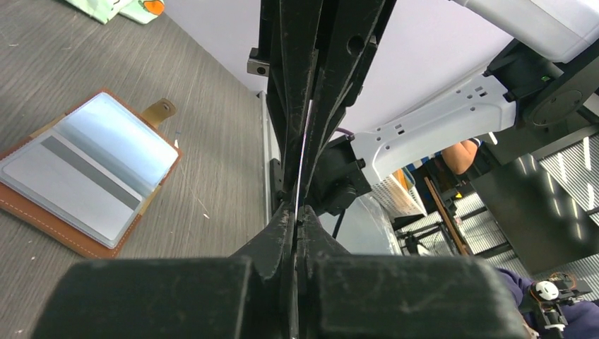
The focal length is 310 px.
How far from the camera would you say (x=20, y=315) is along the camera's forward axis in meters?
0.183

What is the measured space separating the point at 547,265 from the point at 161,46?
145.68 inches

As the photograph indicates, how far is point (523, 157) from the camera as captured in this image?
345.0 cm

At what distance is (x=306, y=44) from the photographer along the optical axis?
0.482 ft

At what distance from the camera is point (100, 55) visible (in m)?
0.344

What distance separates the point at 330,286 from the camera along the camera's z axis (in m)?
0.032

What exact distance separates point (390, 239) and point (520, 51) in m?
0.639

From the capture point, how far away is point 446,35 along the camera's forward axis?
2.083 ft

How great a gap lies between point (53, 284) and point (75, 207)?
0.055 m

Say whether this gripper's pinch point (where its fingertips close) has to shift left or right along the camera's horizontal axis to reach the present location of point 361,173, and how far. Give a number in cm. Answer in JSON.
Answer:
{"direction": "right", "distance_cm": 8.4}

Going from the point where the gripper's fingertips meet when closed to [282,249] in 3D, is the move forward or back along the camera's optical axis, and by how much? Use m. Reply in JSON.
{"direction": "back", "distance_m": 0.064}

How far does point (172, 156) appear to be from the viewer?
324 mm

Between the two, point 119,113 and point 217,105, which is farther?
point 217,105

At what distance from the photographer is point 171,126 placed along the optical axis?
0.381 m

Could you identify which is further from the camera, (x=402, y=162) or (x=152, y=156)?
(x=402, y=162)

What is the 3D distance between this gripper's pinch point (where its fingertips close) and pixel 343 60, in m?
0.076

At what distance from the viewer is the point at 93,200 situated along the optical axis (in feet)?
0.793

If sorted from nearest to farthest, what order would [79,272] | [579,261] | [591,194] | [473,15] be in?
[79,272] < [473,15] < [579,261] < [591,194]

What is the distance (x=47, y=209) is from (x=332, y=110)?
0.692ft

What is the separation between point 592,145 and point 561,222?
93.2 cm

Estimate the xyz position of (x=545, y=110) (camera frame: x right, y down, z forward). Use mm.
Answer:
(282, -70, 345)

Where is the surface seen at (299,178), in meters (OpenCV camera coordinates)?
(0.000, 0.004, 0.158)

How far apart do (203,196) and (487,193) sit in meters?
3.821

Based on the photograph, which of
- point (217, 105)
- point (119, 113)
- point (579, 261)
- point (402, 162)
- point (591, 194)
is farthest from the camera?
point (591, 194)

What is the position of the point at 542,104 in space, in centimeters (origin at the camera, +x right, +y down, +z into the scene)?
(27.3, -7.6, 33.9)

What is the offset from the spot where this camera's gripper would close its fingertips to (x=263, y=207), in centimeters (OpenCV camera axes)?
(-5.1, 3.5, 30.2)

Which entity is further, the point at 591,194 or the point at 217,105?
the point at 591,194
